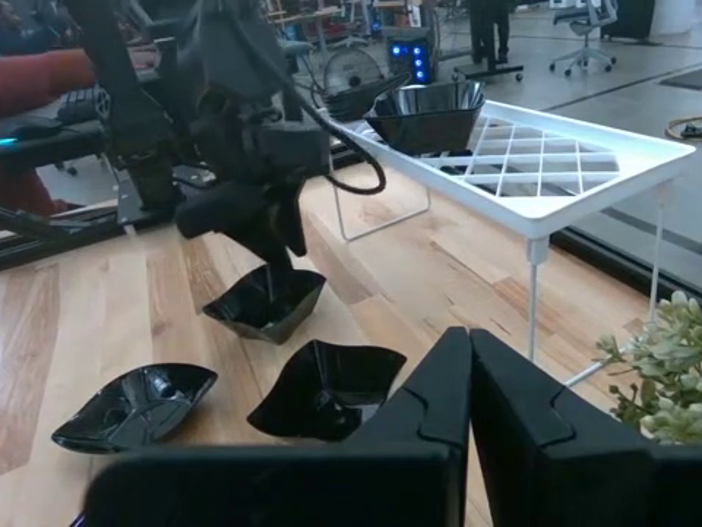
in-plane offset from the gripper's centerline to the dark plate seen at 138,409	Left by 22.3 centimeters and down by 16.8 centimeters
claw tip to the white lattice rack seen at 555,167 distance	23.5 centimeters
the dark plate seen at 138,409 observed depth	35.1 centimeters
